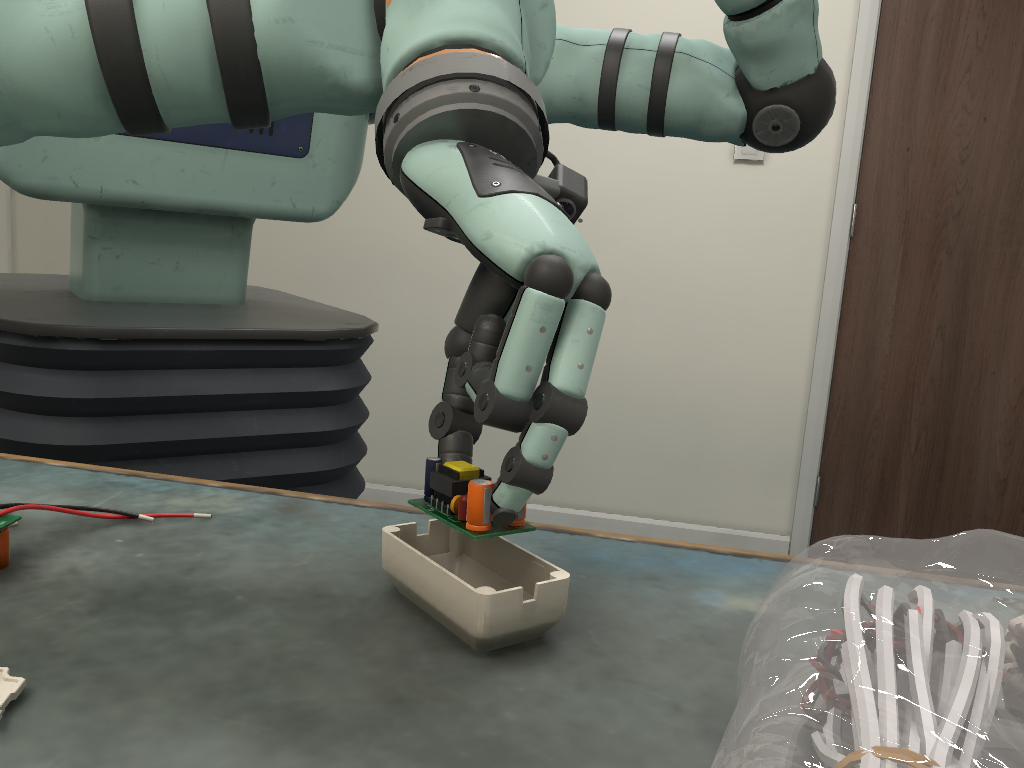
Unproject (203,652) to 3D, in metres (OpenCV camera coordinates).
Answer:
(-0.089, 0.078, 0.240)

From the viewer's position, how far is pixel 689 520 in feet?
8.46

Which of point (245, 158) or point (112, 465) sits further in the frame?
point (245, 158)

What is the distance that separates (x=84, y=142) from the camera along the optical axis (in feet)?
2.04

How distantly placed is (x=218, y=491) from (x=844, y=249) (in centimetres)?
230.6

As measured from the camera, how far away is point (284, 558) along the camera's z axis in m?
0.32

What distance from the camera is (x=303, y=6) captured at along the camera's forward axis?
311 millimetres

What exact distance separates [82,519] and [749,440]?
2350mm

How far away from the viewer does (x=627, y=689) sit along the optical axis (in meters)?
0.24

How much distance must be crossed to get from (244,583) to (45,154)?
0.47 metres

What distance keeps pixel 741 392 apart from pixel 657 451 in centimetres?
31.0

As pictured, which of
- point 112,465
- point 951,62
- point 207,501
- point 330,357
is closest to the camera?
point 207,501

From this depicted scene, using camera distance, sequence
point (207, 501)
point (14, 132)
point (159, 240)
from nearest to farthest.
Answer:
point (14, 132) < point (207, 501) < point (159, 240)

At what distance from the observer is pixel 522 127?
11.65 inches

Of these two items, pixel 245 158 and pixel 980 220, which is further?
pixel 980 220

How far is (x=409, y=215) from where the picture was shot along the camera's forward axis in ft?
8.57

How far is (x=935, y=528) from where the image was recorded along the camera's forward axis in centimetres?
244.6

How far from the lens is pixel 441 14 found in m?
0.31

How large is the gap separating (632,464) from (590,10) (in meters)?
1.36

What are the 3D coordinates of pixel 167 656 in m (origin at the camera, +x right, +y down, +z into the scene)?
(-0.098, 0.078, 0.236)

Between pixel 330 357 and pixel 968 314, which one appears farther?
pixel 968 314

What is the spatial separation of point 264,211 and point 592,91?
304 mm

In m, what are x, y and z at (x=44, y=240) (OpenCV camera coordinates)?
(-1.616, -0.496, 2.869)
